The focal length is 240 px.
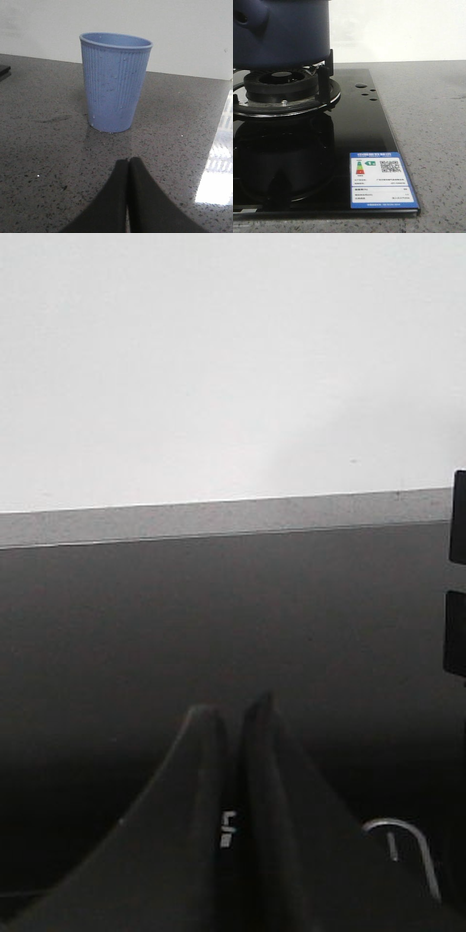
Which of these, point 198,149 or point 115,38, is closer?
point 198,149

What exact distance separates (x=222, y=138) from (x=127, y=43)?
17.4 centimetres

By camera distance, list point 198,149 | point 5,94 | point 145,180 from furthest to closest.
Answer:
point 5,94 > point 198,149 > point 145,180

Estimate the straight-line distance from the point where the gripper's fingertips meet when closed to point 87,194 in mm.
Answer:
97

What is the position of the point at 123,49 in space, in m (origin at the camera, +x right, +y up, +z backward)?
(0.007, 0.066, -0.231)

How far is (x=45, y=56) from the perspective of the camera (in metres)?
0.550

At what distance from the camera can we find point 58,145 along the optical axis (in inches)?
10.21

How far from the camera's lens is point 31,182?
8.26 inches

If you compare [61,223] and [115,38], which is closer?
[61,223]

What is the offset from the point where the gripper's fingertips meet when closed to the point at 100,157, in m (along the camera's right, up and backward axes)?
(-0.024, -0.013, -0.129)

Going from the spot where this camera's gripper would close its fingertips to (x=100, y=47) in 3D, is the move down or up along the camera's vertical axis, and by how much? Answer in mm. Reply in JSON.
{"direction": "up", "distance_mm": 97}

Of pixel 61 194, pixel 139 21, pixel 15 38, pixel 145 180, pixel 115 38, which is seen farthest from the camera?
pixel 15 38

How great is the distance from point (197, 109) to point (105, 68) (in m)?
0.205

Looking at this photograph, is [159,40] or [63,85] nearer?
[63,85]

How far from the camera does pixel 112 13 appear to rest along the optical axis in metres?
0.497

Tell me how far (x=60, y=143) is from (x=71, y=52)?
1.083 feet

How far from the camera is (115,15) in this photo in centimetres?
49.8

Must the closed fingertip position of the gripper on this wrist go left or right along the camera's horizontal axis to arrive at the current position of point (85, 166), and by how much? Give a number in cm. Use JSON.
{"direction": "left", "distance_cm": 3.8}

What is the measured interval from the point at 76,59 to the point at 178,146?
0.355 meters

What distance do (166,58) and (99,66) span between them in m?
0.320

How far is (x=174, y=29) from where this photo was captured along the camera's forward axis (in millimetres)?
497

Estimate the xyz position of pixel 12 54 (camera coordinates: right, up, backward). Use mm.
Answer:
(-234, 141, -555)

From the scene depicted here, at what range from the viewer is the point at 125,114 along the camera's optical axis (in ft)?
0.918

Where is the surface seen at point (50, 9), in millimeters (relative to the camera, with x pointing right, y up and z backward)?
(-137, 224, -507)

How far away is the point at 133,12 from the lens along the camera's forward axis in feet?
1.613

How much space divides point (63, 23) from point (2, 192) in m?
0.411

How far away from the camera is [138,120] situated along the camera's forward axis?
1.072ft
